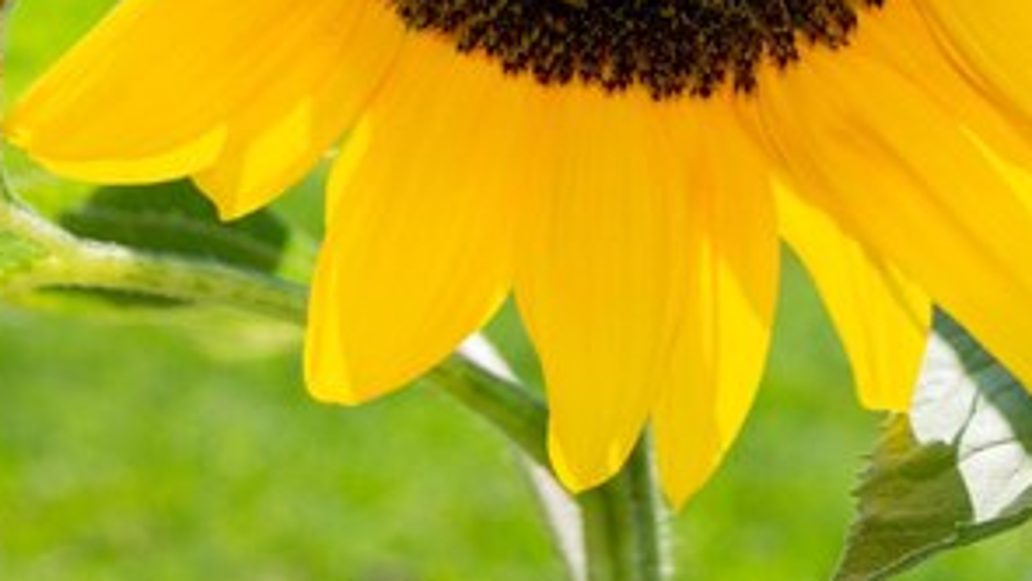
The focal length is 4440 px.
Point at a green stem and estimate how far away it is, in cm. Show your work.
Location: (288, 309)
Endpoints: (61, 239), (543, 418)
Span in the image = √((543 − 61)² + (418 − 239)²) = 514 px
Real span ≈ 6.0 cm
Depth = focal length × real span ÷ span in the image = 4440 × 6.0 ÷ 514 = 51.8 cm
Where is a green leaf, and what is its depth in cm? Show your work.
Location: (180, 225)
Endpoints: (68, 211), (285, 246)
Span in the image = √((285 − 68)² + (246 − 211)²) = 220 px
Real span ≈ 2.8 cm
Depth = focal length × real span ÷ span in the image = 4440 × 2.8 ÷ 220 = 56.5 cm
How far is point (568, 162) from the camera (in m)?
0.507
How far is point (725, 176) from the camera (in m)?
0.505
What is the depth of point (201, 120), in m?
0.490
